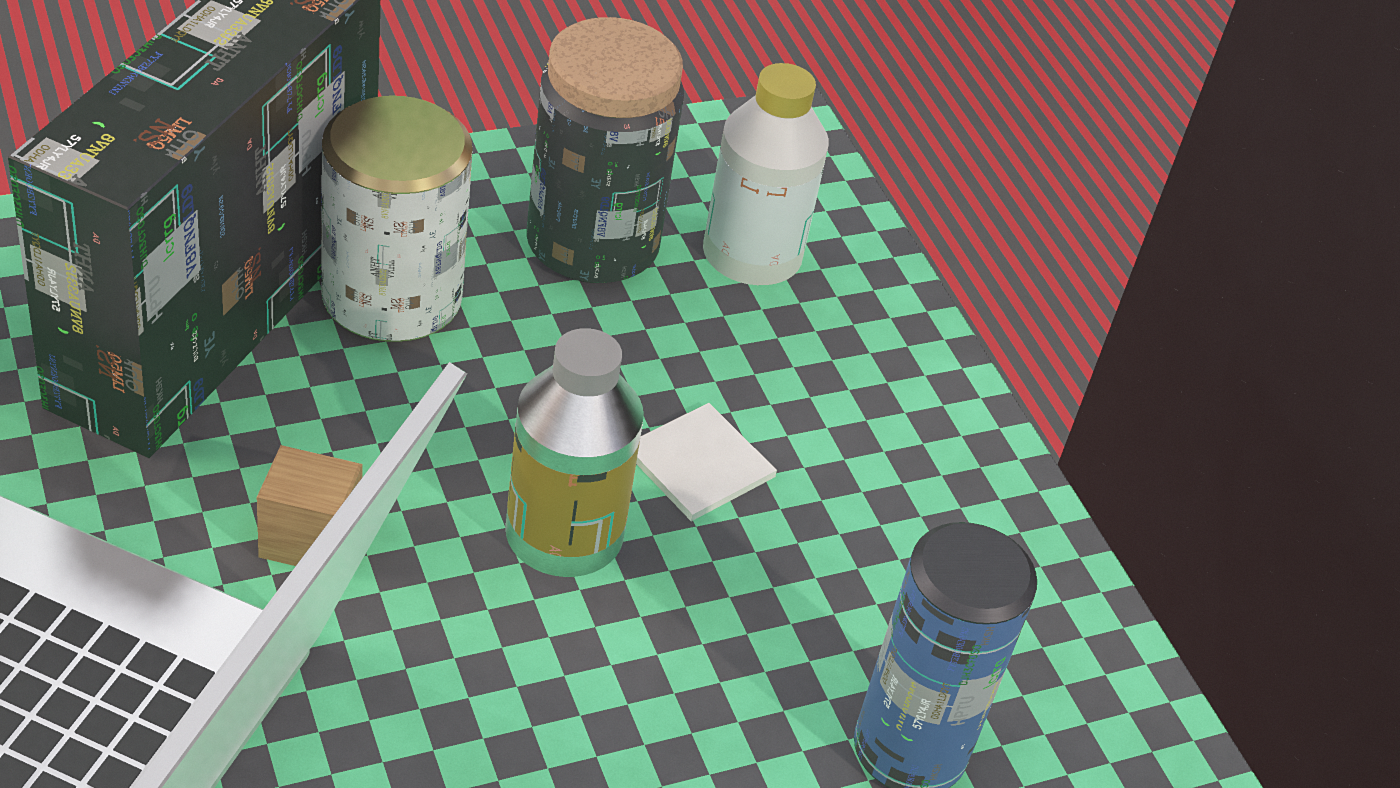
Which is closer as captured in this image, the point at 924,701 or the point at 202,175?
the point at 924,701

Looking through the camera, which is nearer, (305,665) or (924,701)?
(924,701)

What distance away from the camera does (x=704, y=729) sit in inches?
36.79

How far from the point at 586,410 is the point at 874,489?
0.196 m

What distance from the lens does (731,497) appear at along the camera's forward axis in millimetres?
1031

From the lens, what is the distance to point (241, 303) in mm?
1025

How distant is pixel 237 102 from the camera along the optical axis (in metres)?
0.944

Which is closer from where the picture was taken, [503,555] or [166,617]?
[166,617]

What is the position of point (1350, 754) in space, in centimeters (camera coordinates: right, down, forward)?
(44.3, 24.5, 140.5)

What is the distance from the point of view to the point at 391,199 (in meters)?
1.002

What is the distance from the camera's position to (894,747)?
0.901 metres

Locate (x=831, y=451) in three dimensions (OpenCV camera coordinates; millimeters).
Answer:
(68, 30, 1065)

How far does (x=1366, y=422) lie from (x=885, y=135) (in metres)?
1.517

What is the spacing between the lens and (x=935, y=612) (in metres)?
0.836

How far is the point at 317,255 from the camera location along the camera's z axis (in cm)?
108.7

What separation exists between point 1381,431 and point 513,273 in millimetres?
575

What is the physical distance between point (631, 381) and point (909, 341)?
0.160 m
